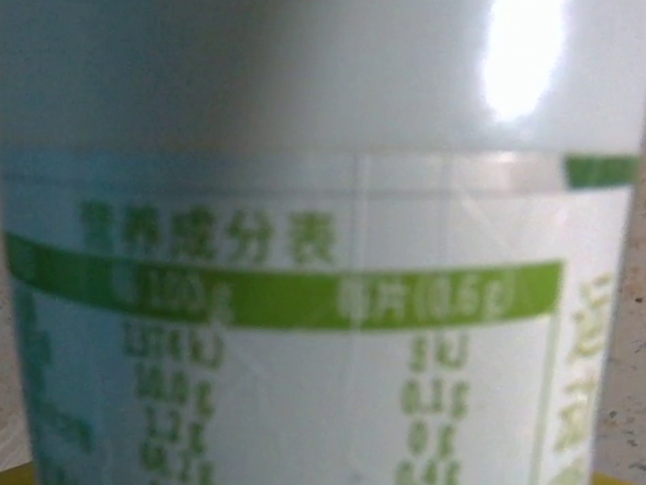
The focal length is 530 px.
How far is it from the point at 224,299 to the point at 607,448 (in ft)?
0.492

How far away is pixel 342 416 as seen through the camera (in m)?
0.044

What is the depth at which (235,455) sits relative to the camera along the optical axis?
0.143 feet

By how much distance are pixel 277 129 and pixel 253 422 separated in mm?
24

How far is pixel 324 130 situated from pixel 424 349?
2.0 centimetres

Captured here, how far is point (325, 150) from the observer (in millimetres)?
43

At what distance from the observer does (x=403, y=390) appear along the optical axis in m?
0.044

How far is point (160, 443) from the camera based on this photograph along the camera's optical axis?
0.145 ft

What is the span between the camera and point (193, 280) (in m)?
0.044

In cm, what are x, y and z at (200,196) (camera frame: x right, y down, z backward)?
(-1.0, -0.4, -4.3)

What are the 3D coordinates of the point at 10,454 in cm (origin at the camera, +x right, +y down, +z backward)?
(-22.3, 15.1, -36.0)

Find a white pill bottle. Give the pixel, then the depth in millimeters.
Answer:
[323,279], 44 millimeters

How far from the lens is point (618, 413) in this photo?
142 mm

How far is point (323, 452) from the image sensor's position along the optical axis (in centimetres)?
4.4
